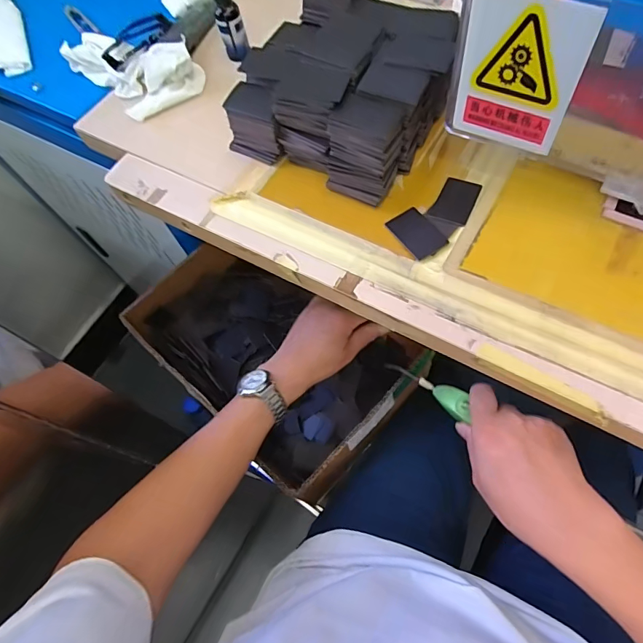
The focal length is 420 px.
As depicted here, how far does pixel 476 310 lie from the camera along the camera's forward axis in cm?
34.9

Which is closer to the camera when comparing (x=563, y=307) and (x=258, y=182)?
(x=563, y=307)

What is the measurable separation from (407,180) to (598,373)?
0.827 ft

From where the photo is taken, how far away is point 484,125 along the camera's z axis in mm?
342

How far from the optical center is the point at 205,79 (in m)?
0.551

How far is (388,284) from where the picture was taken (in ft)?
1.238

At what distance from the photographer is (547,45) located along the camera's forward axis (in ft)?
0.913

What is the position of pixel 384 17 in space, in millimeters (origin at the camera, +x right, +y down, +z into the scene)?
(62, -285, 431)

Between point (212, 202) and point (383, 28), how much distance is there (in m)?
0.228

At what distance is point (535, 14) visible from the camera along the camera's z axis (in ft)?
0.886

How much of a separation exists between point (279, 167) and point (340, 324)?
0.592ft

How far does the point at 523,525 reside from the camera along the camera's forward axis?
287 mm

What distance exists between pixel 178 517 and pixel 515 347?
1.047 ft

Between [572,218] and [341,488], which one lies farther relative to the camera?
[341,488]

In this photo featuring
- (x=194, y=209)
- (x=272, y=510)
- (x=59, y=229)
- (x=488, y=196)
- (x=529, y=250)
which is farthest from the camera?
(x=59, y=229)

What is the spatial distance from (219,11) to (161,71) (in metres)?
0.093

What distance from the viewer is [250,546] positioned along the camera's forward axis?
100.7 cm

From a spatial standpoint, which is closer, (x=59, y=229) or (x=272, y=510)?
(x=272, y=510)

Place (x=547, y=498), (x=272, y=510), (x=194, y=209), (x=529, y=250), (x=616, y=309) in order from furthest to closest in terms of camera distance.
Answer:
(x=272, y=510) > (x=194, y=209) > (x=529, y=250) > (x=616, y=309) > (x=547, y=498)

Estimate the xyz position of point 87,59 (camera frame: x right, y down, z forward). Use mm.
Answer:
(-269, -302, 566)

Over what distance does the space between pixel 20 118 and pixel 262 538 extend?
36.23 inches

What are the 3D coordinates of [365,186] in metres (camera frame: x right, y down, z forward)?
(0.043, -0.122, 0.405)

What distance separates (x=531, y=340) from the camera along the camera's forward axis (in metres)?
0.328
